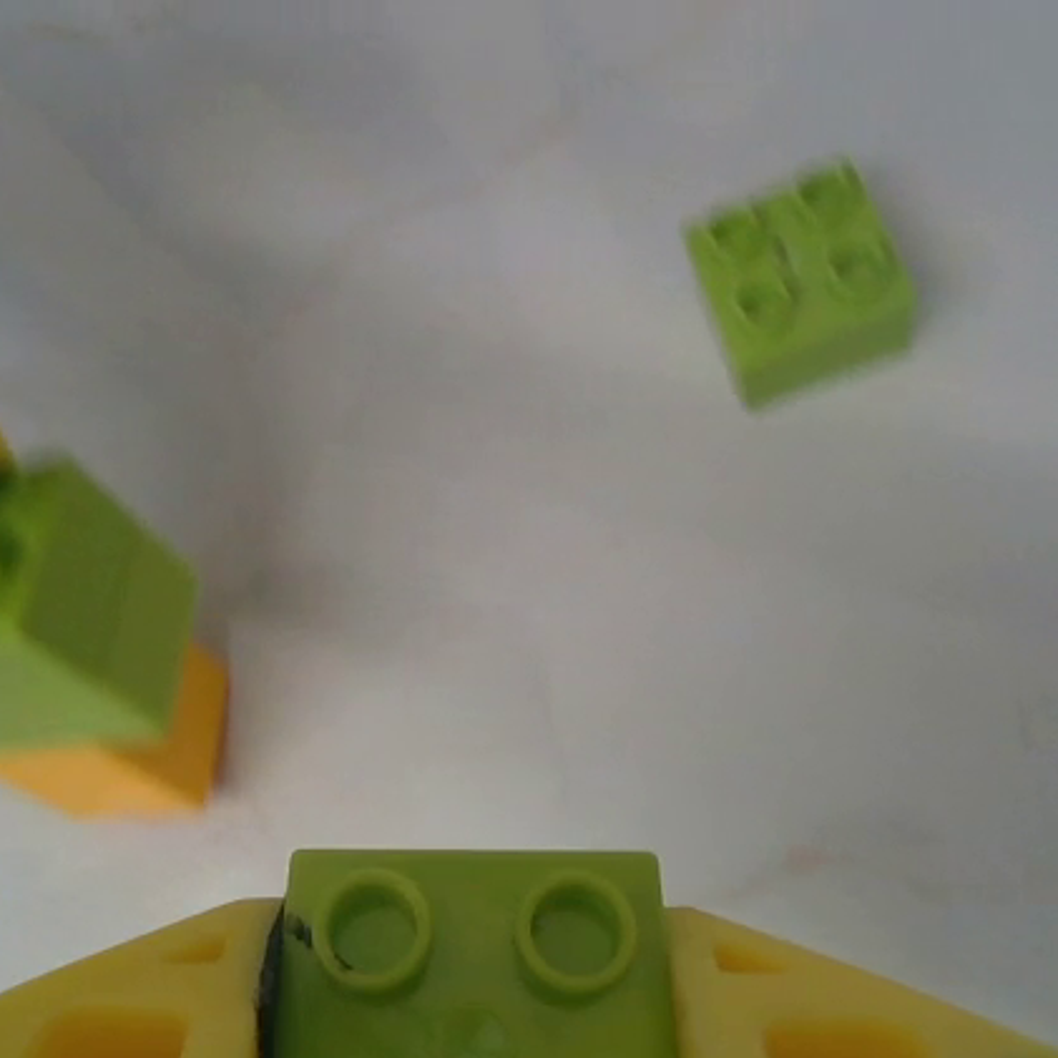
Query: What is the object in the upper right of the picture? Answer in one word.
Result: Brick
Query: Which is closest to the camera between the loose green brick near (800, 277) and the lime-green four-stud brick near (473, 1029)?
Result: the lime-green four-stud brick
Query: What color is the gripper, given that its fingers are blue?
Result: Yellow
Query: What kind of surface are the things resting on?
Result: They are on a pale, whitish-gray surface with faint mottled markings.
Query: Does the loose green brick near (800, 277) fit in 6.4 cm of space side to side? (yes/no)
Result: yes
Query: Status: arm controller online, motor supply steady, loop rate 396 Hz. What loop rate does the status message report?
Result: The reported loop rate is 396 Hz.
